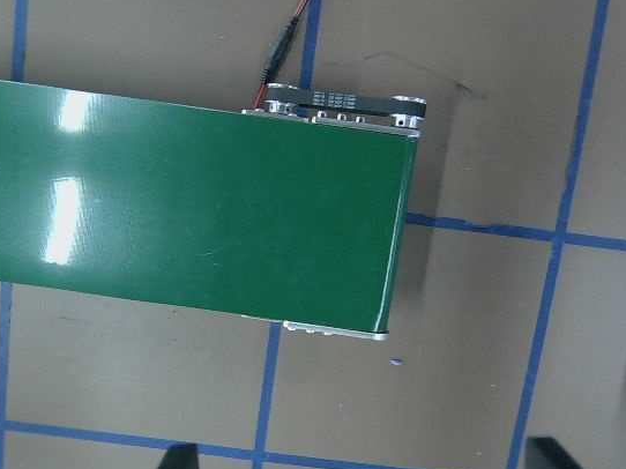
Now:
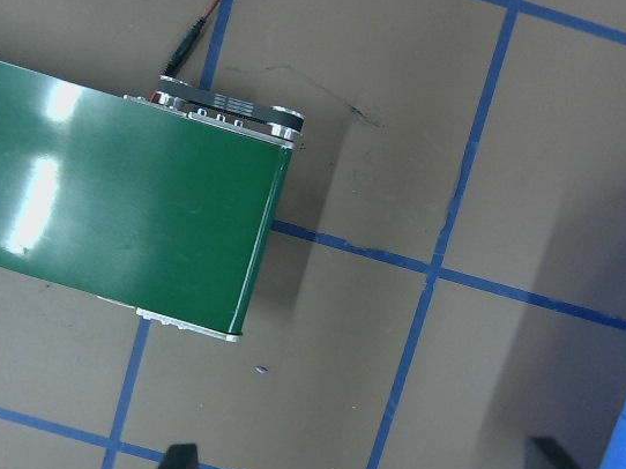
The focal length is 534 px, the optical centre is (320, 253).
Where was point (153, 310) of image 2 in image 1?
[299, 320]
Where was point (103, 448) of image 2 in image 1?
[249, 461]
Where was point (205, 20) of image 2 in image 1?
[297, 18]
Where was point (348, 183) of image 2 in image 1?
[461, 162]
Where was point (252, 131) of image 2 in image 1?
[376, 125]
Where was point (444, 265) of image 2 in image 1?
[568, 229]
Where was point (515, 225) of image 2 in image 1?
out of view
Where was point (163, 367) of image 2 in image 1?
[298, 373]
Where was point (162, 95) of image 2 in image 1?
[272, 103]
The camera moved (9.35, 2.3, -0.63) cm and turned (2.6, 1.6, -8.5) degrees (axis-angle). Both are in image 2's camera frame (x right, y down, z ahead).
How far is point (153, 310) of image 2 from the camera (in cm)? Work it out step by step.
In image 1: (299, 320)
Lens distortion: small
With the camera's turn undone = (299, 320) rotated by (-2.6, -1.6, 8.5) degrees = (272, 340)
Shift in x = 272 − 153 = 119 px
Pixels from centre = 272 − 320 = -48 px
Depth = (focal length × move right − pixels from centre × move ahead) ÷ shift = (534 × 9.35 − (-48) × (-0.63)) ÷ 119 = (4992.9 − 30.24) ÷ 119 = 4962.66 ÷ 119 = 41.7 cm
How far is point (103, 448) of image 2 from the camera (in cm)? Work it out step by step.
In image 1: (249, 461)
Lens distortion: small
With the camera's turn undone = (249, 461) rotated by (-2.6, -1.6, 8.5) degrees = (200, 476)
Shift in x = 200 − 103 = 97 px
Pixels from centre = 200 − 320 = -120 px
Depth = (focal length × move right − pixels from centre × move ahead) ÷ shift = (534 × 9.35 − (-120) × (-0.63)) ÷ 97 = (4992.9 − 75.6) ÷ 97 = 4917.3 ÷ 97 = 50.7 cm
